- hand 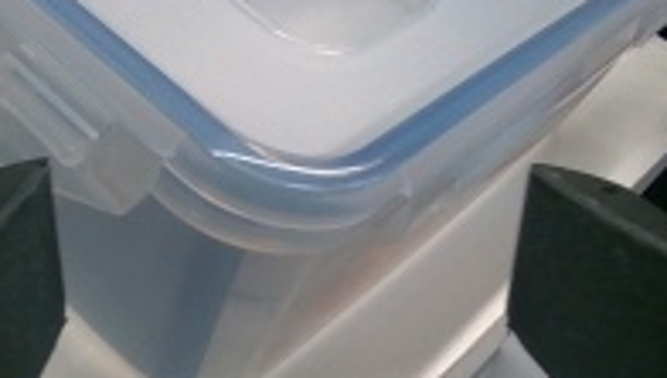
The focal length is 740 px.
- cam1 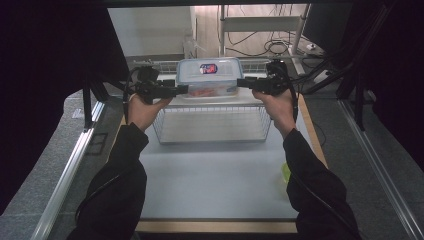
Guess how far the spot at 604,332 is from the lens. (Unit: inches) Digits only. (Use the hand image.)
3.9
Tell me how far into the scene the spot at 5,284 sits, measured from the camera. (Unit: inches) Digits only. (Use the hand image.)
3.4
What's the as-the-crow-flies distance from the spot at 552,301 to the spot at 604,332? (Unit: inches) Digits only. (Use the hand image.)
0.5
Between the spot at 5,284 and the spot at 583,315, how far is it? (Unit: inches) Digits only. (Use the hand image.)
3.0
